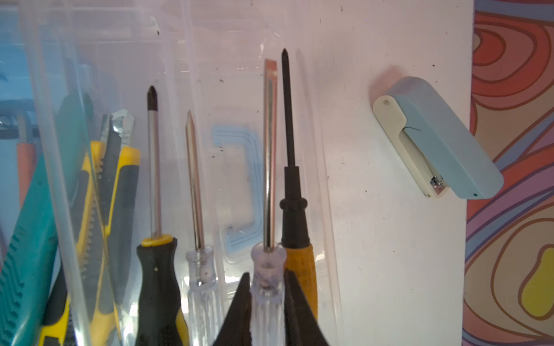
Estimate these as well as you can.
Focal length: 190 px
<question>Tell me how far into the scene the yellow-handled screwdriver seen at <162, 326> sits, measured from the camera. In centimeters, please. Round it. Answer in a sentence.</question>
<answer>From the lens, the yellow-handled screwdriver seen at <162, 326> is about 9 centimeters away.</answer>
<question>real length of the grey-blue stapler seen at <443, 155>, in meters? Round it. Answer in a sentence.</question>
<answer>Along its longest axis, the grey-blue stapler seen at <443, 155> measures 0.15 meters.</answer>
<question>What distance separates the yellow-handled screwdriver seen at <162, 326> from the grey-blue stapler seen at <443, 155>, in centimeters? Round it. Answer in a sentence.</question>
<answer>Taking depth into account, the yellow-handled screwdriver seen at <162, 326> and the grey-blue stapler seen at <443, 155> are 28 centimeters apart.</answer>
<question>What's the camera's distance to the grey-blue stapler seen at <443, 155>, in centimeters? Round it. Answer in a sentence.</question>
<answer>The range from the camera to the grey-blue stapler seen at <443, 155> is 21 centimeters.</answer>
